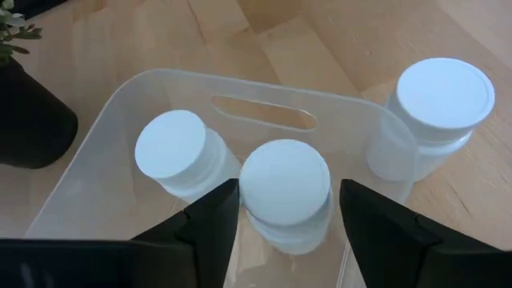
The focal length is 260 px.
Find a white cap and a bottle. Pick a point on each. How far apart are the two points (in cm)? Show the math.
White cap: pixel (442, 99), depth ≈ 10.7 cm
Bottle: pixel (186, 158), depth ≈ 11.5 cm
Offset in the image plane ≈ 11.1 cm
Depth offset = 11.5 − 10.7 = 0.8 cm
Straight-line distance = √(offset in the image plane² + depth offset²) = √(11.1² + 0.8²) = 11.1 cm
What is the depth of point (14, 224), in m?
0.207
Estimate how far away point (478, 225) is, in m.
0.142
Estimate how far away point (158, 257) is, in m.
0.044
